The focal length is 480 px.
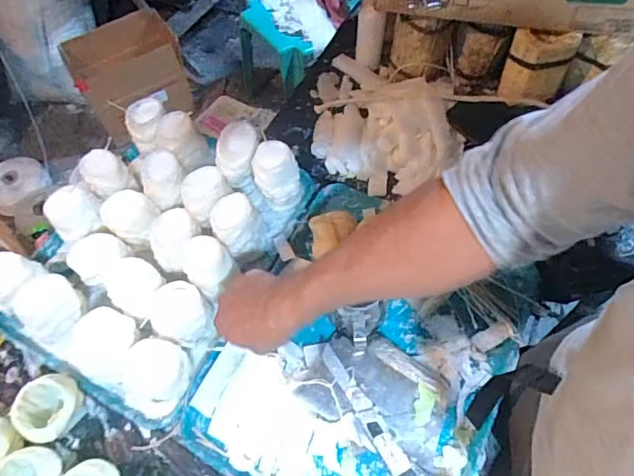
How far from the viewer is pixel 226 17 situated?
2.040m

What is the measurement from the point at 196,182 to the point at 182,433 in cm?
33.7

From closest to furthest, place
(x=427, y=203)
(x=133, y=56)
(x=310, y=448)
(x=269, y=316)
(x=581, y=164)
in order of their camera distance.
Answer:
(x=581, y=164) < (x=427, y=203) < (x=269, y=316) < (x=310, y=448) < (x=133, y=56)

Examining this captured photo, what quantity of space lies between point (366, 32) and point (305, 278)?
1.795ft

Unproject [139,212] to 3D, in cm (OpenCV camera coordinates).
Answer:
(-26.1, -3.8, 69.3)

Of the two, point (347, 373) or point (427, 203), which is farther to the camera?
point (347, 373)

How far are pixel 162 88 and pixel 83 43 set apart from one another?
0.965 ft

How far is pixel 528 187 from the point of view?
1.134 ft

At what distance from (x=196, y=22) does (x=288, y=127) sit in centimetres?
136.5

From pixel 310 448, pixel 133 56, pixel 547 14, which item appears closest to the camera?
pixel 310 448

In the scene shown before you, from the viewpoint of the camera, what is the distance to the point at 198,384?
0.642 meters

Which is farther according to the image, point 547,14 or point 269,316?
point 547,14

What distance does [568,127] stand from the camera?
1.016 feet

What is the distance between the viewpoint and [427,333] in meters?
0.665

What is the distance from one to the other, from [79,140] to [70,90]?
213 millimetres

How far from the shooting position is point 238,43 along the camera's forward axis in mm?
1994

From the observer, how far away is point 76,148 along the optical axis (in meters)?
1.739

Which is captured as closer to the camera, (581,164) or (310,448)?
(581,164)

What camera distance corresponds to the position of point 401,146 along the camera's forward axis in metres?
0.728

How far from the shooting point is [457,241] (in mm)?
421

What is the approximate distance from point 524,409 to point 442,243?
308 millimetres

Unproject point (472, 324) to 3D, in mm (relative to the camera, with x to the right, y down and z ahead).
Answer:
(208, 115, 658)

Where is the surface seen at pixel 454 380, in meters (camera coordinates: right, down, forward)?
(0.175, 0.181, 0.627)
